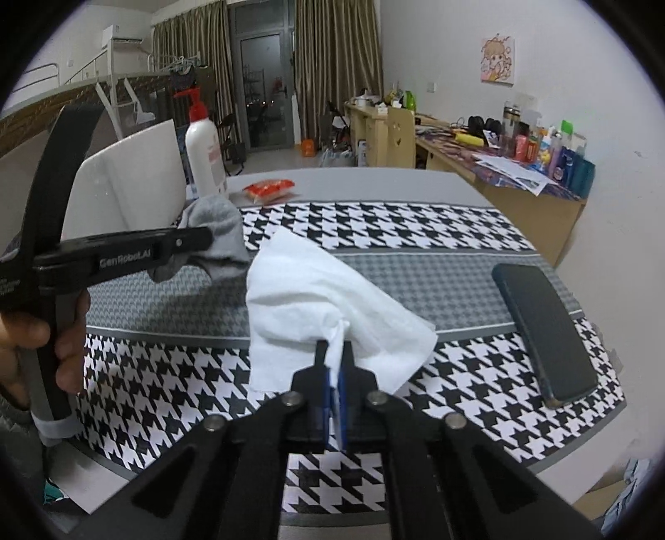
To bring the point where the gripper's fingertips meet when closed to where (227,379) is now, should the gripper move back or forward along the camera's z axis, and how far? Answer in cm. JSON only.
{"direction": "forward", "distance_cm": 3.5}

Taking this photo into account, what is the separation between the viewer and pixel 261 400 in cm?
15.3

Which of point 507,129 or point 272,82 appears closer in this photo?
point 507,129

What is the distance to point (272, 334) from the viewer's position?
125 mm

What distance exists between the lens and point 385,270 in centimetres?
24.8

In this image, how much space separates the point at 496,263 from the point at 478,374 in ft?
0.514

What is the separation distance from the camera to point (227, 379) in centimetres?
16.4

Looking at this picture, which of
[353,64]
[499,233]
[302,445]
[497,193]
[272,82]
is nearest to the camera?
[302,445]

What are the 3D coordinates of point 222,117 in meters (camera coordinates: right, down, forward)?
(-1.616, -2.419, 2.885)

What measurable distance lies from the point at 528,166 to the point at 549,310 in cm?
84.6

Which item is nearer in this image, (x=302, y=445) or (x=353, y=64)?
(x=302, y=445)

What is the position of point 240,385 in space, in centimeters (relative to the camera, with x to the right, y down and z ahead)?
(-6.5, 7.2, 16.1)

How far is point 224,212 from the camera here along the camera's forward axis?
0.660 ft

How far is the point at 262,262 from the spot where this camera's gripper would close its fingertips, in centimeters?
6.5

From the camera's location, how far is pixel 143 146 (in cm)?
23.1

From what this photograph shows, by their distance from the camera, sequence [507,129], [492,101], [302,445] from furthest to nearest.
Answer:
[492,101] → [507,129] → [302,445]

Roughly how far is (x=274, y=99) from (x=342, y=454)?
4.122 metres

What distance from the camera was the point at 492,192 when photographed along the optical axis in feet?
1.703

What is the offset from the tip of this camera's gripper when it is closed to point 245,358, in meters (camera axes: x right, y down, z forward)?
(-0.067, 0.020, 0.049)

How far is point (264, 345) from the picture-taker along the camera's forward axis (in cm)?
12.8

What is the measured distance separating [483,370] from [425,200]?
0.957ft

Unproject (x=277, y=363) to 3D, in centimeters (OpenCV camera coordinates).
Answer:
(-2.8, 4.1, 12.3)

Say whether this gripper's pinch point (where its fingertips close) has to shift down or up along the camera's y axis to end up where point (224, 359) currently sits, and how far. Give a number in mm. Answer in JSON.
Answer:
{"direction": "down", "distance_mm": 22}

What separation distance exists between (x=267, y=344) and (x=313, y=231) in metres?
0.198

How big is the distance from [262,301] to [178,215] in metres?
0.342

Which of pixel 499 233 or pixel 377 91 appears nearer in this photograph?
pixel 499 233

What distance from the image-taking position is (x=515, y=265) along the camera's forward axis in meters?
0.231
